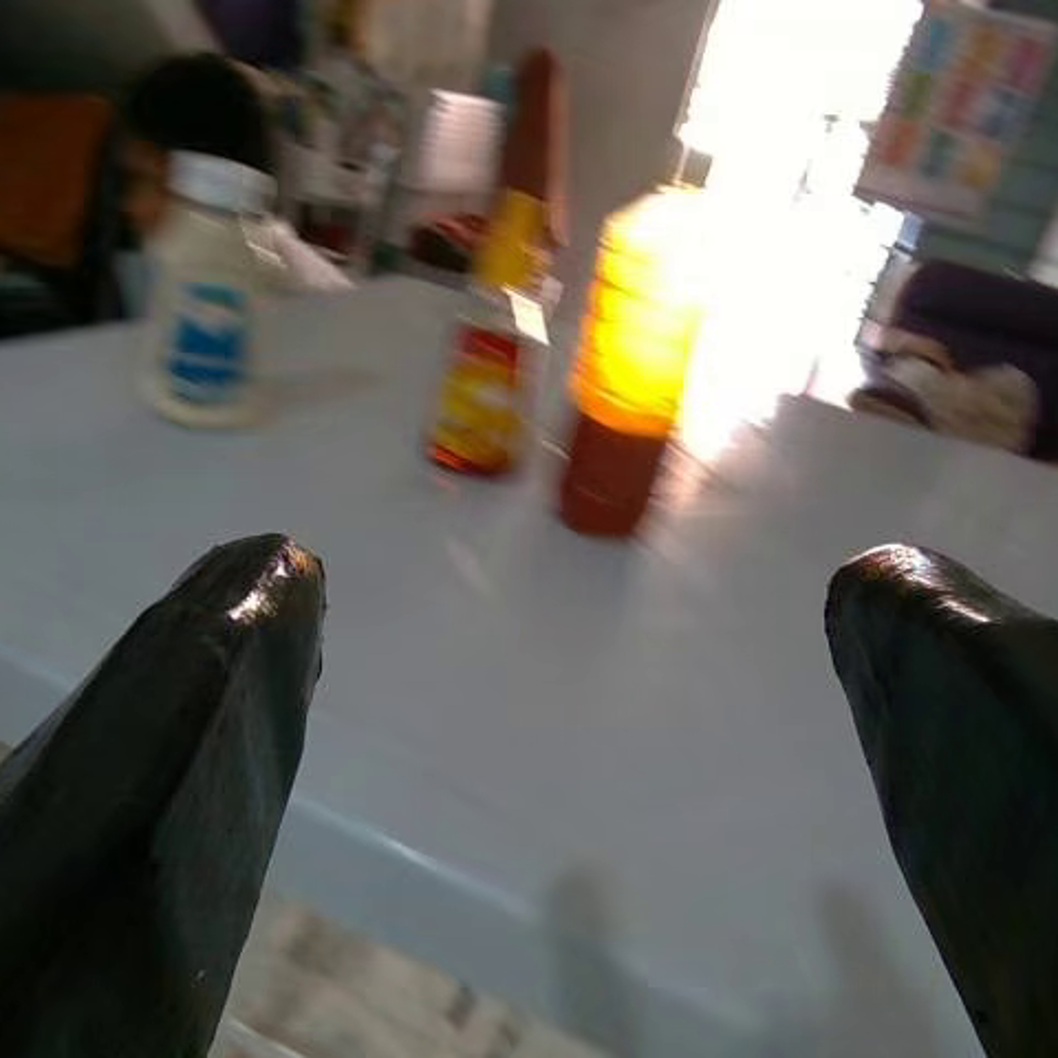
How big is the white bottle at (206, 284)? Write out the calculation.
Actual size ~ 13.5 cm
Opposite edges: (197, 426), (215, 158)
Size in pixels = sqrt((215 - 197)**2 + (426 - 158)**2) = 269 px
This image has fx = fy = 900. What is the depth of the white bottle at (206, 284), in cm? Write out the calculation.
Depth = focal length * actual size / size in pixels = 900 * 13.5 / 269 = 45.2 cm
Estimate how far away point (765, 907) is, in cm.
25.5
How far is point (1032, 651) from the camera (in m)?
0.072
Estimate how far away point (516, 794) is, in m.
0.275
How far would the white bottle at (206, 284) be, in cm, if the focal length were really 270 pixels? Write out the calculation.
Depth = focal length * actual size / size in pixels = 270 * 13.5 / 269 = 13.6 cm
